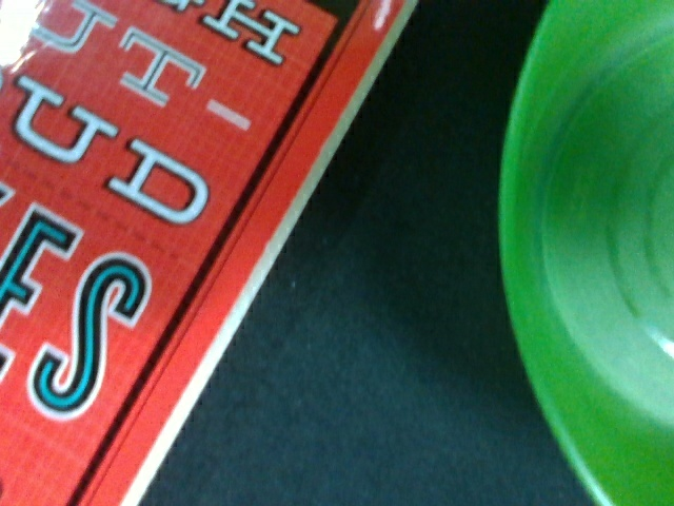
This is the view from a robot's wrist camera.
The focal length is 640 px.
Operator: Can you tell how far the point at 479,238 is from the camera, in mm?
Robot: 129 mm
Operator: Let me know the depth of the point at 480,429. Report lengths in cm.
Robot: 12.8 cm
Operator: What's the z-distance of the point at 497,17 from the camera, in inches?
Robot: 5.1 in
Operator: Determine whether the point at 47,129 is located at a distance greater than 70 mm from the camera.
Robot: yes
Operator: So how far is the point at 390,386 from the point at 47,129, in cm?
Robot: 8.1 cm
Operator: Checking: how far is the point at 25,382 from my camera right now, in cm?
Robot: 11.6 cm
